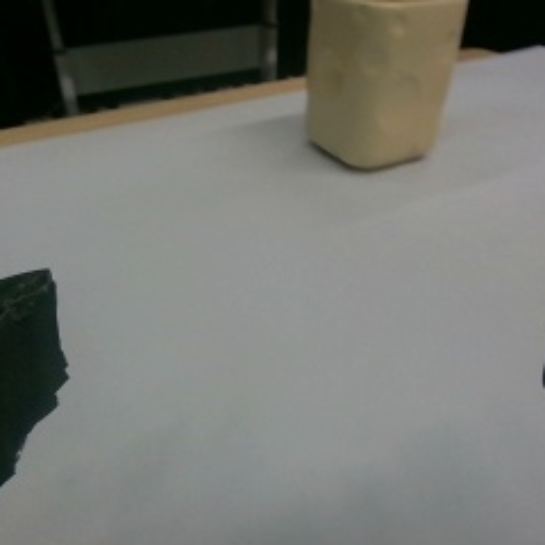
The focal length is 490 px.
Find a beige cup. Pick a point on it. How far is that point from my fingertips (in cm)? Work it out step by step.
Where the fingertips would meet: pixel (298, 305), depth ~ 11.4 cm
Beige cup: pixel (384, 42), depth ~ 30.2 cm
Ahead = object depth - fingertip depth = 30.2 - 11.4 = 18.8 cm
Right of the fingertips ~ 6.9 cm
Down from the fingertips ~ -15.0 cm
Total distance = sqrt(ahead**2 + right**2 + down**2) = sqrt(18.8**2 + 6.9**2 + (-15.0)**2) = 25.0 cm
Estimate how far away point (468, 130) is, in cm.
42.5
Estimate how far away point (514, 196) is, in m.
0.334
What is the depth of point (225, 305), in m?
0.246
